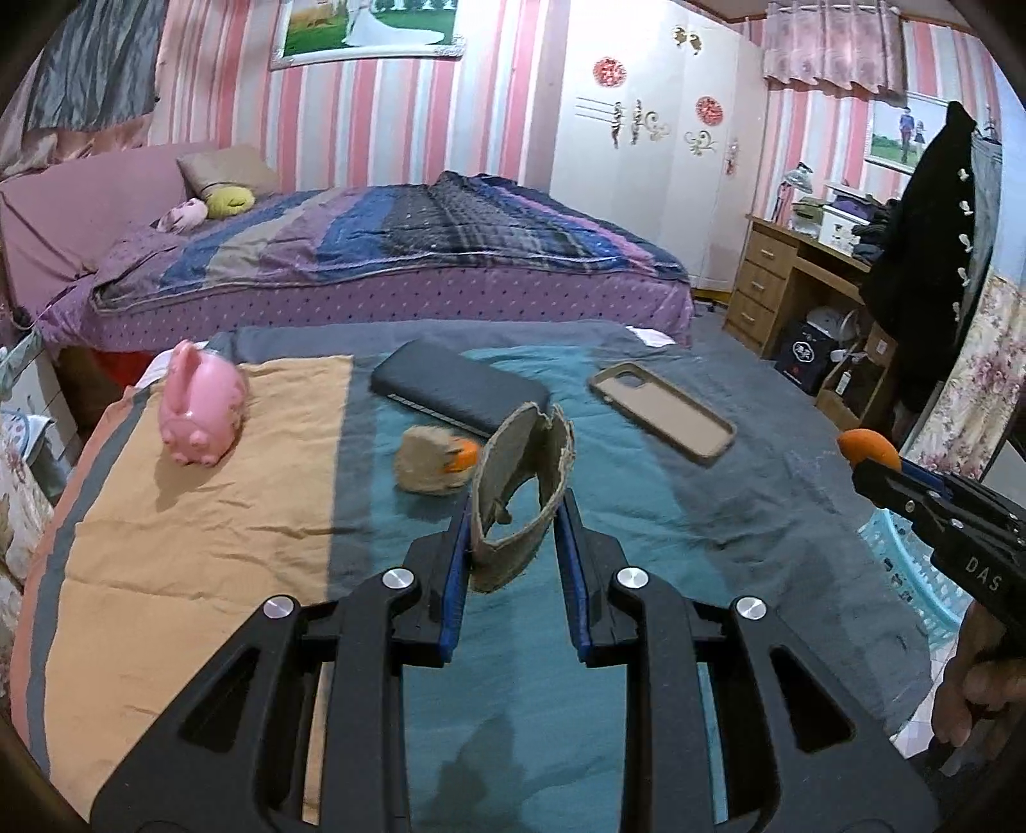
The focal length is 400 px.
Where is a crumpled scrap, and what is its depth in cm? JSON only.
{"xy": [430, 460], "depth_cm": 24.8}
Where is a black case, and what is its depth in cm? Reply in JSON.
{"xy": [458, 388], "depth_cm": 33.9}
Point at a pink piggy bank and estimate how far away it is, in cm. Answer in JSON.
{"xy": [200, 403], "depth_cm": 22.3}
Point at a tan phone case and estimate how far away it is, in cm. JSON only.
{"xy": [662, 409], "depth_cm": 36.5}
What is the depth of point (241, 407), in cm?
26.8
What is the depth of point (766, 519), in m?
0.263
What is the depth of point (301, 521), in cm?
22.4
